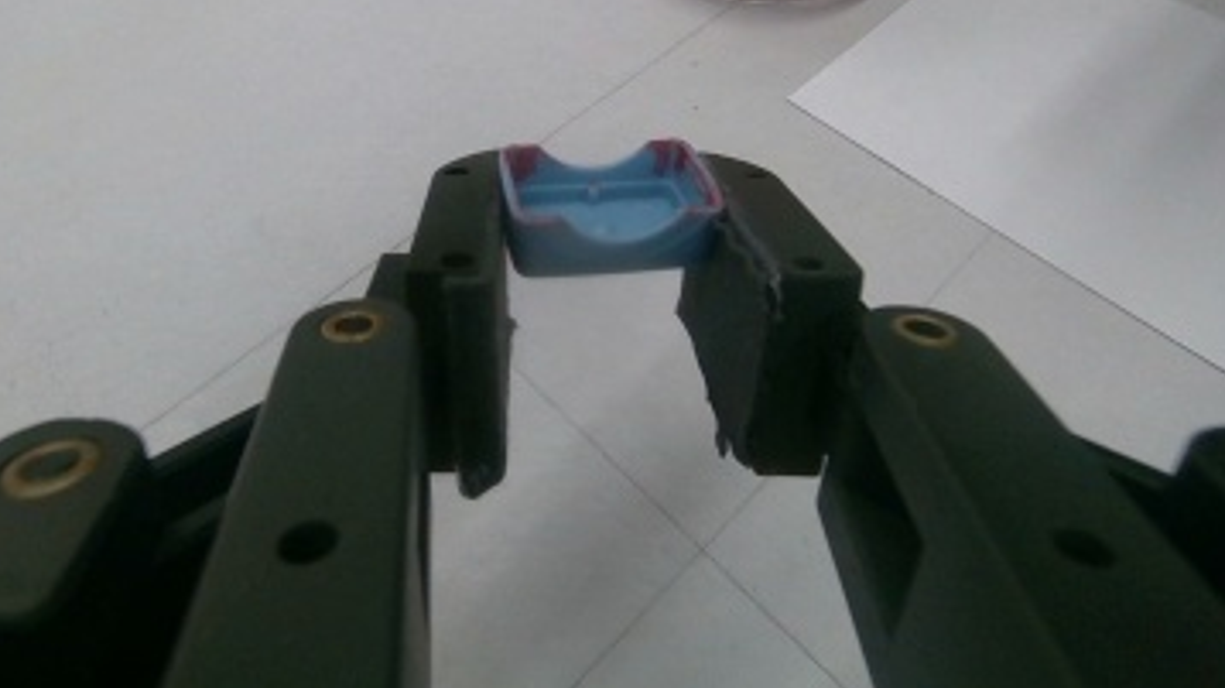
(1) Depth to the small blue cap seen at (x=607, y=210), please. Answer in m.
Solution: 0.084
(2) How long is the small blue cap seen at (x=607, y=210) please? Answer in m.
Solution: 0.024
